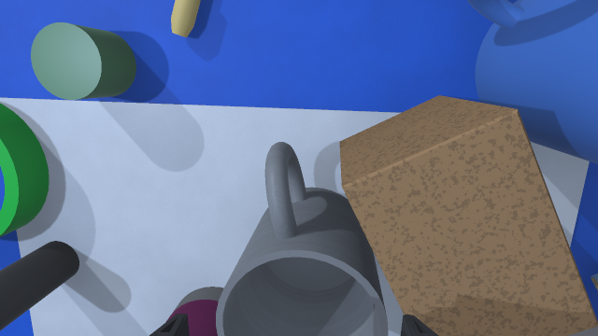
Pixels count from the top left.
The depth at the box at (464, 221) is 12.5 cm.
The range from the camera to the cylinder at (82, 62) is 18.9 cm.
Measured from the camera, the mug at (298, 281) is 23.8 cm away.
Relative to the camera, point (389, 203) sits at a depth of 12.7 cm.
Point (371, 231) sits 13.0 cm from the camera.
Point (43, 31) sits 18.7 cm from the camera.
The z-distance from the camera to point (586, 67) is 11.2 cm.
From the camera's viewpoint, the closer of point (19, 214) and point (21, 331) is point (19, 214).
